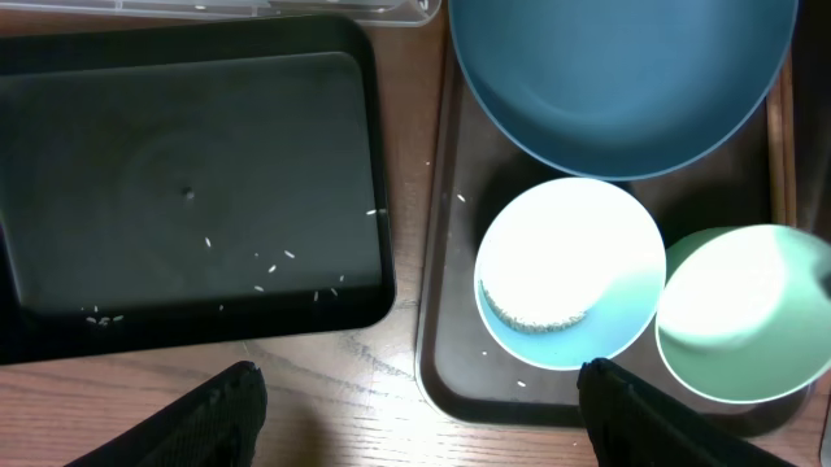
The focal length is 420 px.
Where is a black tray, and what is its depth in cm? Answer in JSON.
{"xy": [196, 170], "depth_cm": 28.2}
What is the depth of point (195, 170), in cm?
28.2
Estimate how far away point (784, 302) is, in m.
0.29
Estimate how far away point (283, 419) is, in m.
0.31
